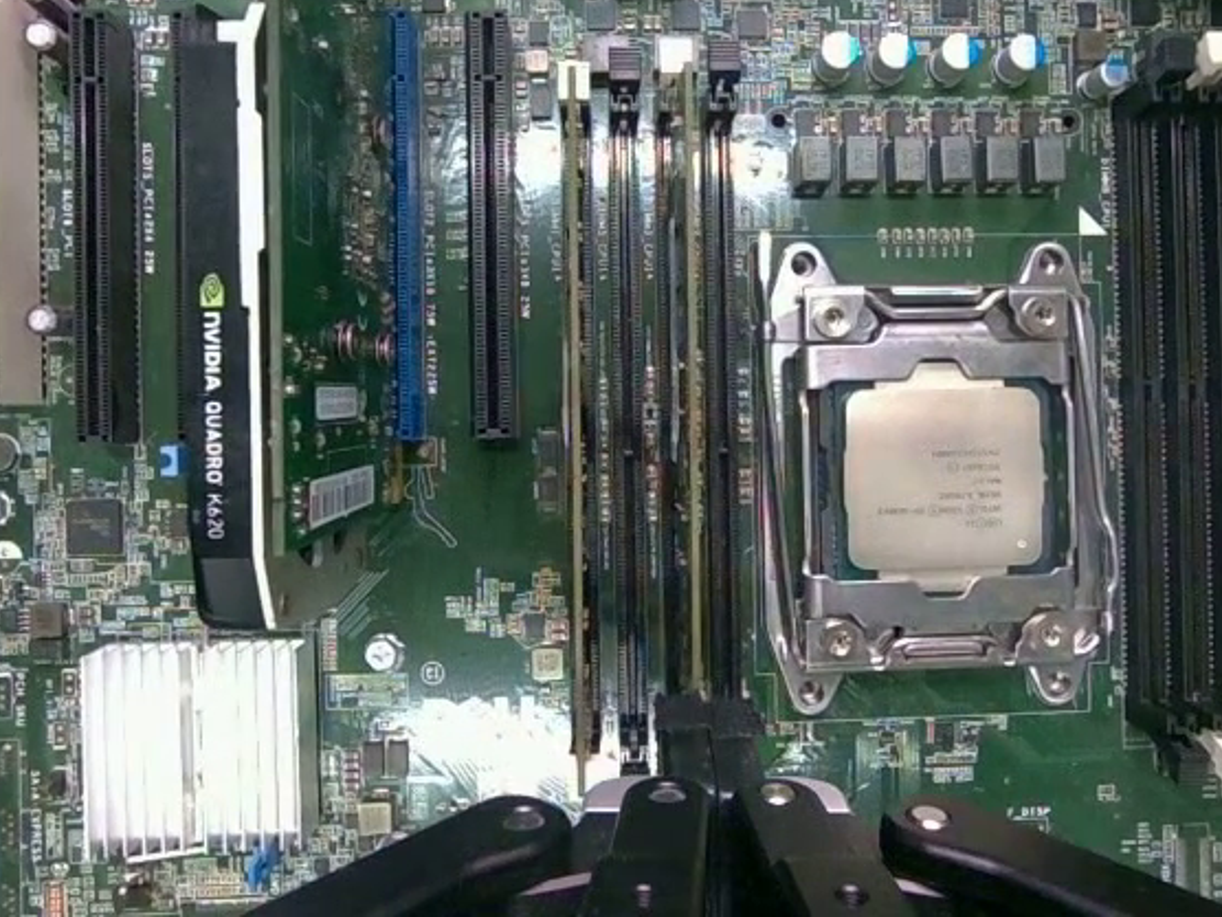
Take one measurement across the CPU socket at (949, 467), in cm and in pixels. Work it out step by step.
Physical size ≈ 7.7 cm
Edges: (756, 476), (1098, 461)
Size in pixels = √((1098 - 756)² + (476 - 461)²) = 342 px
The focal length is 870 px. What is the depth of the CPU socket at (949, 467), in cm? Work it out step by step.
Depth = focal length × physical size / size in pixels = 870 × 7.7 / 342 = 19.6 cm
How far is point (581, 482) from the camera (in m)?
0.182
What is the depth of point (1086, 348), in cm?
19.1
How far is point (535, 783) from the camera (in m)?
0.190
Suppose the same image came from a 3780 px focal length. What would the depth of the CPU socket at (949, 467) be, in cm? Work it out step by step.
Depth = focal length × physical size / size in pixels = 3780 × 7.7 / 342 = 85.1 cm
